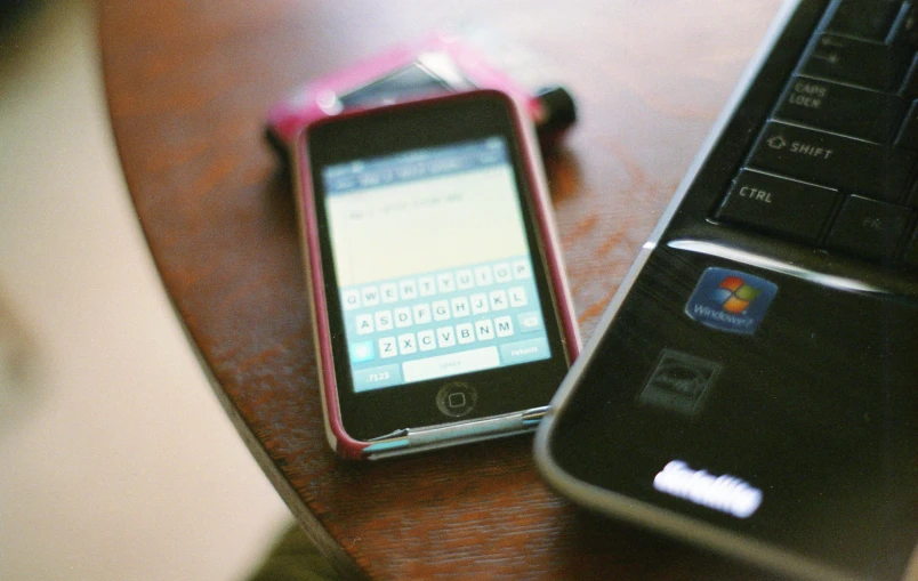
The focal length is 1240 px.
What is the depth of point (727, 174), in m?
0.304
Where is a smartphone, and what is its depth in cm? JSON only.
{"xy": [432, 275], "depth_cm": 31.2}
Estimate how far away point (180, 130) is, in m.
0.358
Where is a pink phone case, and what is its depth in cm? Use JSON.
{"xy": [317, 275], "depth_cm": 31.1}
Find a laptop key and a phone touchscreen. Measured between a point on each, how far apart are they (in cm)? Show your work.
Laptop key: at (842, 109), depth ~ 30.5 cm
Phone touchscreen: at (433, 264), depth ~ 31.3 cm
Gap in the image plane ~ 10.8 cm
Depth gap = 31.3 - 30.5 = 0.8 cm
Total distance = sqrt(gap in the image plane**2 + depth gap**2) = sqrt(10.8**2 + 0.8**2) = 10.8 cm
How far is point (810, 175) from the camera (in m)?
0.297
